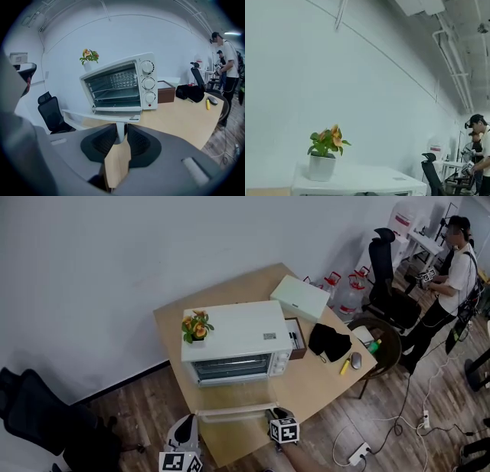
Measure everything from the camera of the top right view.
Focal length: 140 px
[request] Quick one: depth of the oven at pixel (358,179)?
[reply] 0.37 m or so.
[request] Checking: how far is the spot at pixel (443,164) from my camera right now?
[reply] 2.68 m.
[request] Can you measure the spot at pixel (400,158) to the oven at pixel (358,179)?
[reply] Close to 1.57 m.
[request] The spot at pixel (471,22) and the spot at pixel (372,112): which is further from the camera?
[reply] It would be the spot at pixel (471,22).
